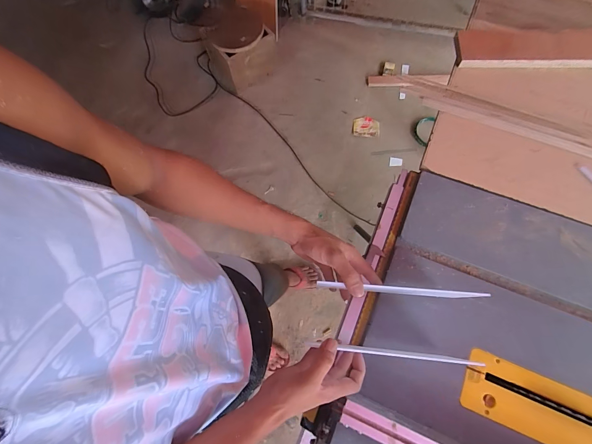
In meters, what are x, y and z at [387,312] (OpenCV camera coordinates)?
(0.161, 0.159, 0.512)

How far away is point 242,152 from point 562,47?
1.285 metres

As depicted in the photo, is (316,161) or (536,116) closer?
(536,116)

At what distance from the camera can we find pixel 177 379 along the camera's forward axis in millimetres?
269

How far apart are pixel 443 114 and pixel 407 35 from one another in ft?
4.335

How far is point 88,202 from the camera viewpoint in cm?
19.5

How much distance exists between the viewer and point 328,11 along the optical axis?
1641 millimetres

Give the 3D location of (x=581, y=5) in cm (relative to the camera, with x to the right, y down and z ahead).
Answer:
(71.2, -53.9, 72.7)

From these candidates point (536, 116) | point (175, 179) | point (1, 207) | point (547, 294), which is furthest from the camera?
point (536, 116)

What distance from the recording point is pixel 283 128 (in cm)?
155.3

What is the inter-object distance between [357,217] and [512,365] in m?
1.000

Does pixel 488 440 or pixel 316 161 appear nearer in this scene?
pixel 488 440

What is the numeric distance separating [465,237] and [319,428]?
411mm

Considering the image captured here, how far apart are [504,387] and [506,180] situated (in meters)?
0.373

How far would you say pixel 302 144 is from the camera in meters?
1.526

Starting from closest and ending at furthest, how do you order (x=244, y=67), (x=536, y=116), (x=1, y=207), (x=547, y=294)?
1. (x=1, y=207)
2. (x=547, y=294)
3. (x=536, y=116)
4. (x=244, y=67)

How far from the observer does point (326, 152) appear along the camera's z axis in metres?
1.533

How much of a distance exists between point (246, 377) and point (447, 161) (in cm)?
54.1

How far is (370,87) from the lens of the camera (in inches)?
66.57

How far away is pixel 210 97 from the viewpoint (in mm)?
1598

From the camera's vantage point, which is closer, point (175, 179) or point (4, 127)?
point (4, 127)

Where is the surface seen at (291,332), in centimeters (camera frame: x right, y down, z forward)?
(-2.0, 50.7, 134.3)

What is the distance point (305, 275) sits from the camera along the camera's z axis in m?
1.357
